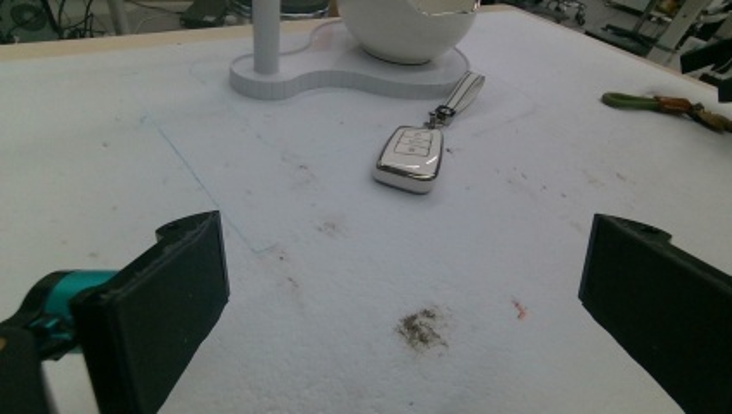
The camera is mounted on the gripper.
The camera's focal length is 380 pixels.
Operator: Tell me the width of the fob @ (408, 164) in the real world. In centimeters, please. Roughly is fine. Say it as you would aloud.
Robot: Four centimetres
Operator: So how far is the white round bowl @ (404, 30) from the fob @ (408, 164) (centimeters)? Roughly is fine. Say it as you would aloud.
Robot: Fifteen centimetres
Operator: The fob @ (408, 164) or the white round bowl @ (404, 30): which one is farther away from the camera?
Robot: The white round bowl
